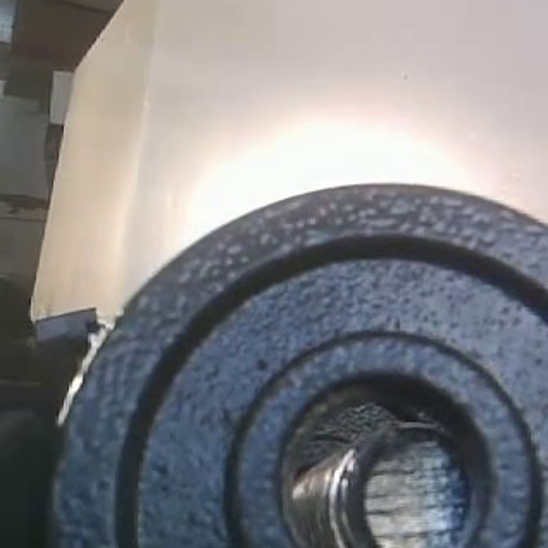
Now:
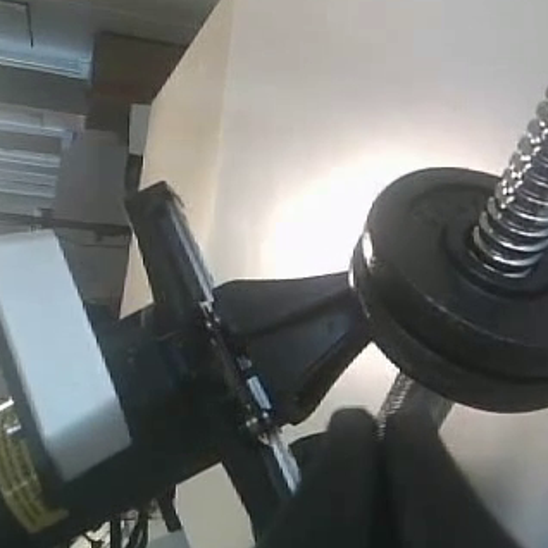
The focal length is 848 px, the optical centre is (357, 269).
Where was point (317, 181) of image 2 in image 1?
[246, 159]
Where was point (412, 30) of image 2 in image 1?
out of view
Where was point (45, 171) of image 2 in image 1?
out of view
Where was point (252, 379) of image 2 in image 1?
moved
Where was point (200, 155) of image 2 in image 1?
[123, 127]
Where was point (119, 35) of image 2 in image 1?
out of view
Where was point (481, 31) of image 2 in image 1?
out of view
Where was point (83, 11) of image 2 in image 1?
out of view
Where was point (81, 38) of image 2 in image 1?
out of view
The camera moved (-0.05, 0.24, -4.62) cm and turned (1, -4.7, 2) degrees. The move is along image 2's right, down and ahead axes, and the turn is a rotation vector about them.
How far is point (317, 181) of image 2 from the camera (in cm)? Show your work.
Match in image 1: (246, 159)
Lens distortion: small
Corrected for the turn = (246, 159) rotated by (-1, 4.7, -2) degrees = (313, 177)
Disparity in x = 313 − 317 = -4 px, too small to triangulate
Estimated depth ≈ 65.0 cm
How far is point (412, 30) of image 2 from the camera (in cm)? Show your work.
Match in image 1: out of view, so can't triangulate
Estimated depth ≈ 51.3 cm
